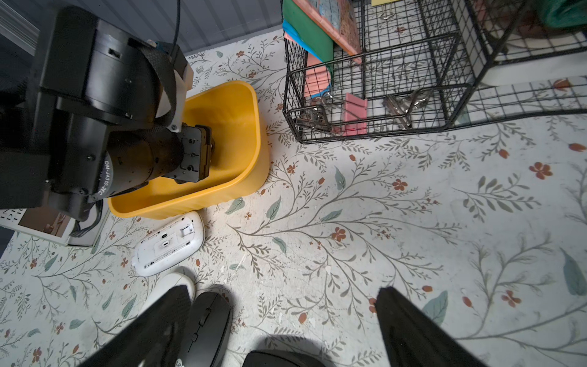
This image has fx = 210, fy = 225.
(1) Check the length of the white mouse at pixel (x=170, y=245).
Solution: Approximately 11.0 cm.
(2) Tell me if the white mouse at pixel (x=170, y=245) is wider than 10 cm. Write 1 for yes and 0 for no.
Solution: 0
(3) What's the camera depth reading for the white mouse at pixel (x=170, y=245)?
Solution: Approximately 28.6 cm.
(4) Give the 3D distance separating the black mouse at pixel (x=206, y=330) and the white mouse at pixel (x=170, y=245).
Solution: Approximately 11.7 cm.
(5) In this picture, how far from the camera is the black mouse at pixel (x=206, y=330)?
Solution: Approximately 22.9 cm.
